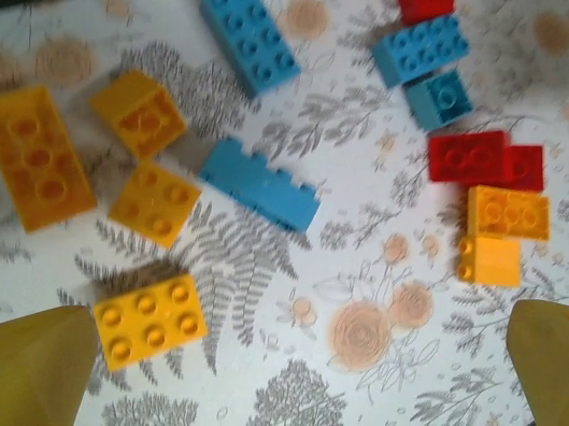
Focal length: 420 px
If x-coordinates increased from the right edge toward the left edge, would the orange-yellow six-stud plastic brick seen at (x=154, y=318) have a lower x-coordinate than the blue lego seen at (x=244, y=30)?
no

In the image, which direction should the blue brick seen at (x=410, y=54) be nudged to increase its distance from the blue lego seen at (x=244, y=30), left or right?
right

Stitching this image onto the left end of a panorama, would the orange-yellow six-stud plastic brick seen at (x=154, y=318) sit nearer the stitch line than the far edge?
no

Nudging the blue brick seen at (x=410, y=54) so it sits nearer the image's vertical centre line means moving it which way, right or left?
left

